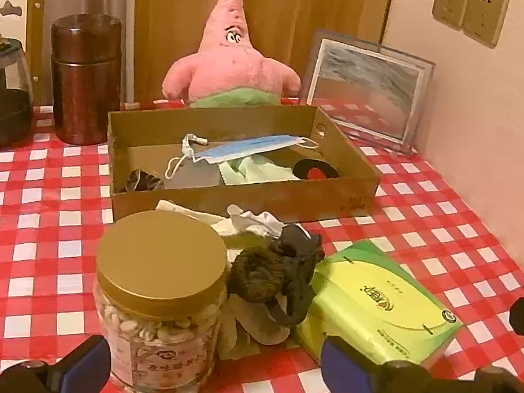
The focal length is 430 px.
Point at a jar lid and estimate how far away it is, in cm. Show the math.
Position in the image: (159, 262)
Endpoints: (96, 259), (225, 270)
Size in pixels = √((225 - 96)² + (270 - 259)²) = 129 px
Real size ≈ 8.8 cm
Depth = focal length · real size / size in pixels = 430 · 8.8 / 129 = 29.3 cm
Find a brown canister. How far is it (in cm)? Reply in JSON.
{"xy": [85, 40], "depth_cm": 55.3}
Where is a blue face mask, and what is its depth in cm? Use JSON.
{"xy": [233, 149], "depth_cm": 57.4}
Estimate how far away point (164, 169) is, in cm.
60.9
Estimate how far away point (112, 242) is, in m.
0.301
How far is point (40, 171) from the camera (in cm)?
58.5
